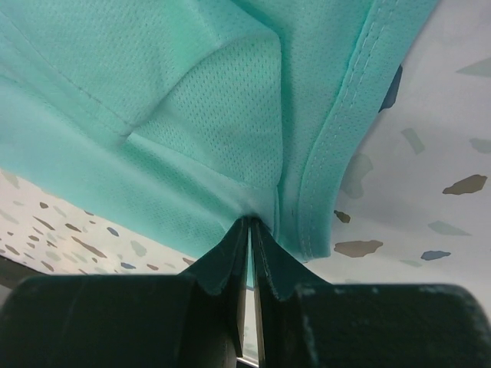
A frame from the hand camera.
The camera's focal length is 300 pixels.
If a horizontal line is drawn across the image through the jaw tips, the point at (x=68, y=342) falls below it.
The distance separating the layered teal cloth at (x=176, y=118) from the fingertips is 6.7 cm.
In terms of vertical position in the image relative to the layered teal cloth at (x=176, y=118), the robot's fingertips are further down.
